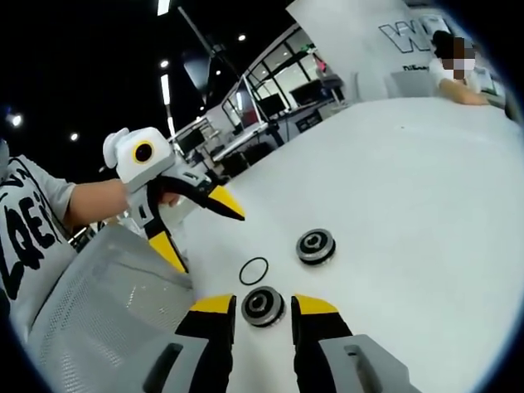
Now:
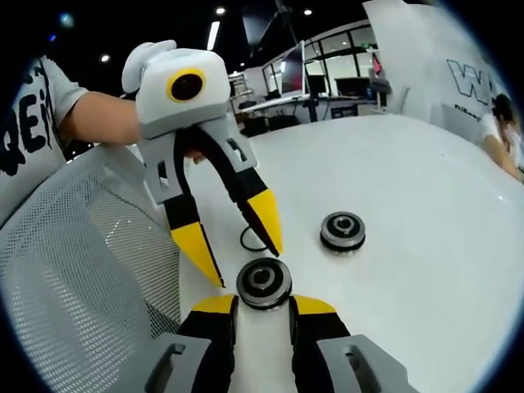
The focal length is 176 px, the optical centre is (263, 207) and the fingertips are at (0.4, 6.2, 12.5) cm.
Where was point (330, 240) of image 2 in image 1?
[305, 257]
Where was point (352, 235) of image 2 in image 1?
[323, 247]
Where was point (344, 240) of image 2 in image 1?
[317, 254]
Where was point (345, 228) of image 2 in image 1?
[315, 244]
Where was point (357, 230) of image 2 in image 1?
[326, 242]
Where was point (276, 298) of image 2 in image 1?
[270, 314]
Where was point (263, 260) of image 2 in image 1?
[257, 290]
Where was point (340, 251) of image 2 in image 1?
[317, 263]
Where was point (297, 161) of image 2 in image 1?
[271, 193]
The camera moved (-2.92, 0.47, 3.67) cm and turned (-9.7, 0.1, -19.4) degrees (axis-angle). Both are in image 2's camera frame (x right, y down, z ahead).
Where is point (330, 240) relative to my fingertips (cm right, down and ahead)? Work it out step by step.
Same point in image 1: (305, 257)
Lens distortion: too large to triangulate
Depth by eye ≈ 13.7 cm
Right of the camera ≈ 5.5 cm
Down from the camera ≈ 2.7 cm
From the fingertips = (right, down, depth) - fingertips = (5.5, 2.7, 13.7) - (0.4, 6.2, 12.5) = (5.1, -3.5, 1.2) cm
Would closing now pinch that exact spot? no
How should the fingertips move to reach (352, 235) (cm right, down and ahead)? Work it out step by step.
Same point in image 1: (323, 247)
Lens distortion: too large to triangulate
Depth by eye ≈ 13.2 cm
Right of the camera ≈ 7.4 cm
Down from the camera ≈ 2.4 cm
From the fingertips = (right, down, depth) - fingertips = (7.4, 2.4, 13.2) - (0.4, 6.2, 12.5) = (7.0, -3.8, 0.7) cm
Would closing now pinch that exact spot? no
